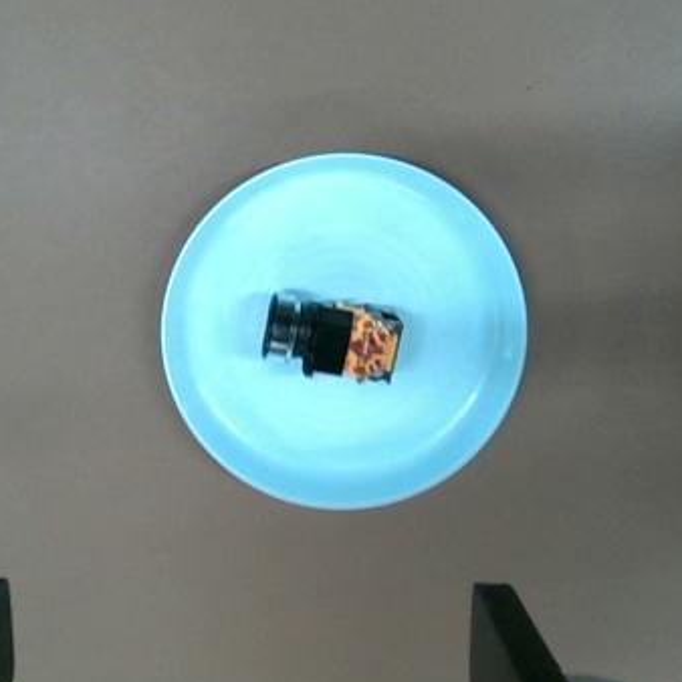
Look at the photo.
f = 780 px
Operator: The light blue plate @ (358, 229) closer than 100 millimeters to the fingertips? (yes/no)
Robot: no
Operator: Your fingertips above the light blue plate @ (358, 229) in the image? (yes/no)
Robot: no
